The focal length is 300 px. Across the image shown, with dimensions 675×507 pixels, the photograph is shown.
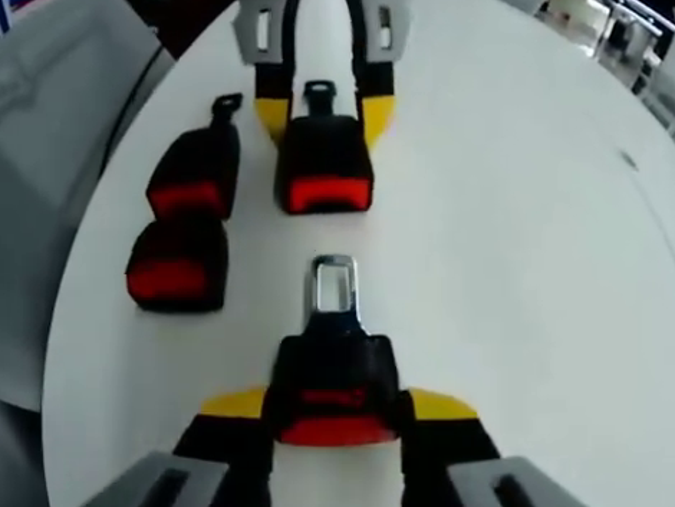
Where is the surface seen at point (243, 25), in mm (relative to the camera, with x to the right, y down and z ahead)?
(-50, -126, 126)

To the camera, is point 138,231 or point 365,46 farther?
point 138,231

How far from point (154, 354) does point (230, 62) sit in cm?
33.6

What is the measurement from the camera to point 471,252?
0.169m

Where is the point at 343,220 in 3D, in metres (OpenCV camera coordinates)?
(0.004, -0.019, 0.178)

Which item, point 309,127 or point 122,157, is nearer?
point 309,127

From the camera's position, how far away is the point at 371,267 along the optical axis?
0.162 meters

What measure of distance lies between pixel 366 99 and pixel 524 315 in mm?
156

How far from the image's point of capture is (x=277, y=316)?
14.6 cm

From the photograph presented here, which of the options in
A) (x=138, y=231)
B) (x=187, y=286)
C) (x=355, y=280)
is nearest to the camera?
(x=187, y=286)

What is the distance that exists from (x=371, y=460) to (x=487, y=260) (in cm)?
12.7

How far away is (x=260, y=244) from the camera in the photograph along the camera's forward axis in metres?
0.167

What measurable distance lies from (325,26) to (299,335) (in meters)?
0.462

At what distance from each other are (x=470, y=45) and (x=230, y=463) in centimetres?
56.2

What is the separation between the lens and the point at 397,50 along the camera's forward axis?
0.142 metres

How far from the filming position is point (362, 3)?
0.396 ft

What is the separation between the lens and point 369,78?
154mm

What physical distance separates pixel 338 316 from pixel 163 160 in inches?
5.70

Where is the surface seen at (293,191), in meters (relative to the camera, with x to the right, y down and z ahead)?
(-0.024, -0.034, 0.161)

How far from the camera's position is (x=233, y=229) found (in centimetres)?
17.2

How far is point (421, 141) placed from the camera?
22.0 cm

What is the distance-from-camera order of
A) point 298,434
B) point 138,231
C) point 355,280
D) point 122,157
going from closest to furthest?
point 298,434 < point 355,280 < point 138,231 < point 122,157

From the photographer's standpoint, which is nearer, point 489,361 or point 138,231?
point 489,361
